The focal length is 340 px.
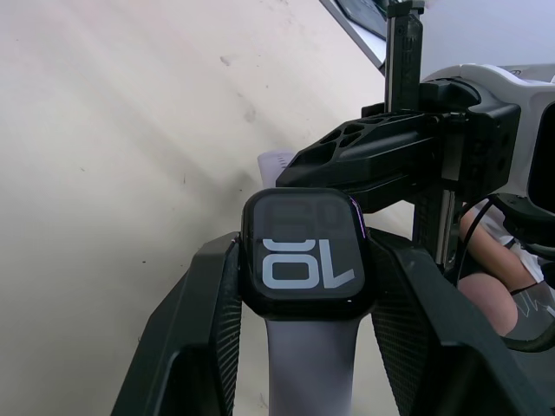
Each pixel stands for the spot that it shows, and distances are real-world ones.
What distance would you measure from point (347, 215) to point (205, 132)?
16.3 cm

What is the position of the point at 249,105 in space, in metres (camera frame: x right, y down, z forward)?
(-0.022, -0.083, 0.279)

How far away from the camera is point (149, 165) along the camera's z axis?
0.191 meters

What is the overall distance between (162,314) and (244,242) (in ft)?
0.098

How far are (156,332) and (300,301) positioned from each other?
0.105 feet

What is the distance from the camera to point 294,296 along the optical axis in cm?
7.9

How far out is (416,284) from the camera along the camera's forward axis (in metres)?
0.067

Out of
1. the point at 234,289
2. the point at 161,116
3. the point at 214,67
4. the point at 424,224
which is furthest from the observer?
the point at 214,67

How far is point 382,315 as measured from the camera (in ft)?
0.268

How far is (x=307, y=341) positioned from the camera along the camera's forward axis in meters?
0.083

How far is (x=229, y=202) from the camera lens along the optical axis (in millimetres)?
217

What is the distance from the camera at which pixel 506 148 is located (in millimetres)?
134

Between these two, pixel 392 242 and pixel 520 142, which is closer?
pixel 392 242

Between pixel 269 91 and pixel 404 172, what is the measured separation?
207 millimetres

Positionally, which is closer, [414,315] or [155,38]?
[414,315]

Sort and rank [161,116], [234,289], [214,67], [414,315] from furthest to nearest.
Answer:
[214,67]
[161,116]
[234,289]
[414,315]

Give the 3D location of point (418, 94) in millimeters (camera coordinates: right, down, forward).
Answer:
(61, -48, 145)

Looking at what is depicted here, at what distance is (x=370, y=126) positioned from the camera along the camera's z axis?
120 mm

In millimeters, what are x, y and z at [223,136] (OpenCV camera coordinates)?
(-37, -50, 242)

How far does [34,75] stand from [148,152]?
66mm

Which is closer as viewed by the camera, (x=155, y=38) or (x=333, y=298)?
(x=333, y=298)

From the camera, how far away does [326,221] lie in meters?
0.091
